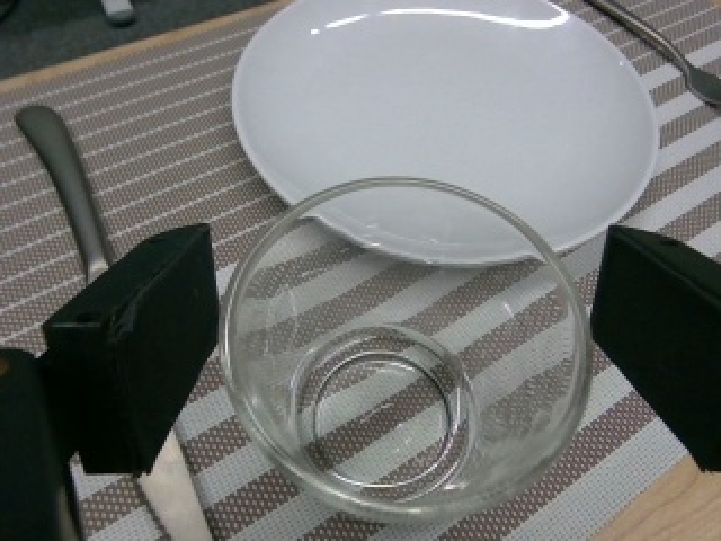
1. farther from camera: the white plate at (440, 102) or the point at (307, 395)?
That would be the white plate at (440, 102).
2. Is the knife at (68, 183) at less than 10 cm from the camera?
No.
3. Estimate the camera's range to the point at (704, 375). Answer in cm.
Somewhere near 7.4 cm.
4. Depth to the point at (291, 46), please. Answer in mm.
257 mm from the camera.
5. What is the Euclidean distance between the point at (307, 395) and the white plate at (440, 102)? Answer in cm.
Roughly 16.4 cm in a straight line.
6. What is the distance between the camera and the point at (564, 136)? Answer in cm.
About 23.7 cm.
